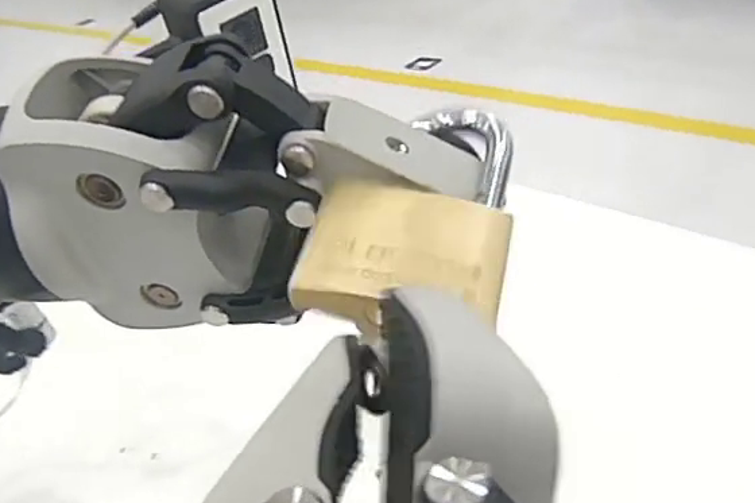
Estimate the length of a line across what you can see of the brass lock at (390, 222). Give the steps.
Real size ≈ 4.6 cm
Endpoints: (314, 224), (511, 220)
Size in pixels = √((511 - 314)² + (224 - 220)²) = 197 px
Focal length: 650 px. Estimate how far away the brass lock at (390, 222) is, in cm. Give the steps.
Distance from the camera = focal length · real size / size in pixels = 650 · 4.6 / 197 = 15.2 cm
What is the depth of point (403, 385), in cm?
11.1
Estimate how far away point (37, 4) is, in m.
4.14
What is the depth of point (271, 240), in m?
0.17
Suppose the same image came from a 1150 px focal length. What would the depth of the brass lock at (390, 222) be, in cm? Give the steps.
Distance from the camera = focal length · real size / size in pixels = 1150 · 4.6 / 197 = 26.9 cm
